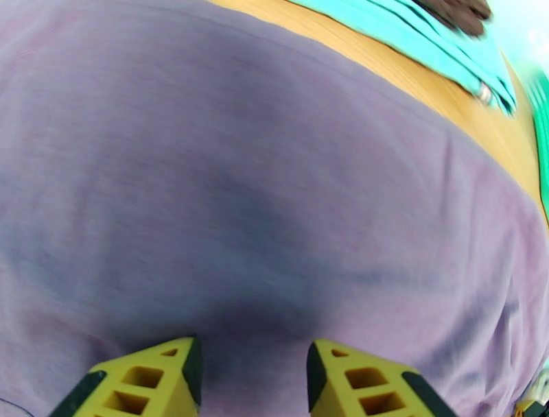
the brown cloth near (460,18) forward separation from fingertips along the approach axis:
12.0 cm
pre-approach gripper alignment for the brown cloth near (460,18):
right 14.8 cm, up 15.1 cm
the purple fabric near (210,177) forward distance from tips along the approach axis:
3.8 cm
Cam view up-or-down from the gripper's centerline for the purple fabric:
up
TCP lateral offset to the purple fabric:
left 1.9 cm
